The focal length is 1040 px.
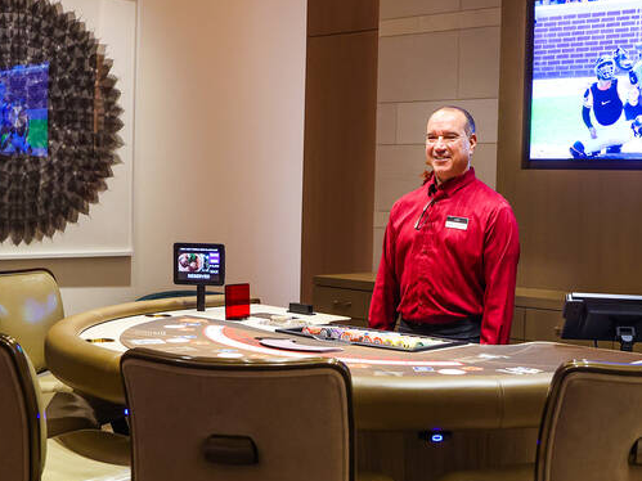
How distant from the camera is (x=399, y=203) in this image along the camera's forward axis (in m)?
4.21

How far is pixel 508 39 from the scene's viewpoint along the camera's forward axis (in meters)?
5.45

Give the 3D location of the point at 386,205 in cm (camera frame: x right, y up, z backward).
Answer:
(40, 21, -629)

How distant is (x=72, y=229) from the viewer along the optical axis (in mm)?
6055

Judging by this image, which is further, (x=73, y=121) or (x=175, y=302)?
(x=73, y=121)

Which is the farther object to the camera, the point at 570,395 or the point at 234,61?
the point at 234,61

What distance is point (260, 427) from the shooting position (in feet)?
6.75

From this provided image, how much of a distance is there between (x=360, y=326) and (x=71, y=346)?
1.69m

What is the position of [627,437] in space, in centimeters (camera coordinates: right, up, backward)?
(63, -41, -210)

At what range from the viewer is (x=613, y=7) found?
16.6 ft

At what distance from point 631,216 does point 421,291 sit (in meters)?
1.49

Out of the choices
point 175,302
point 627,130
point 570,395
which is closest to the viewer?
point 570,395

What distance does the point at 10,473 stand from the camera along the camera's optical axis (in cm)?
244

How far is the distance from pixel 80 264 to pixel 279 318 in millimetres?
2777

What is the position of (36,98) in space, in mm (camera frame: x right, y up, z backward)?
(-1541, 771, -5865)

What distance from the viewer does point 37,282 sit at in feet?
13.9

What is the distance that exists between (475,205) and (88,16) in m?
3.03

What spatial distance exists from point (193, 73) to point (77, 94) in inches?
34.4

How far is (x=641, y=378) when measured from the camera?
2064 mm

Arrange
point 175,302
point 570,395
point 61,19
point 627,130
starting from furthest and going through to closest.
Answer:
point 61,19 → point 627,130 → point 175,302 → point 570,395

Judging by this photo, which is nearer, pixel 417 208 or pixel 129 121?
pixel 417 208

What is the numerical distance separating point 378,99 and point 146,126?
1.41 m

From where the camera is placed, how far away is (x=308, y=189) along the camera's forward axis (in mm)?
6840
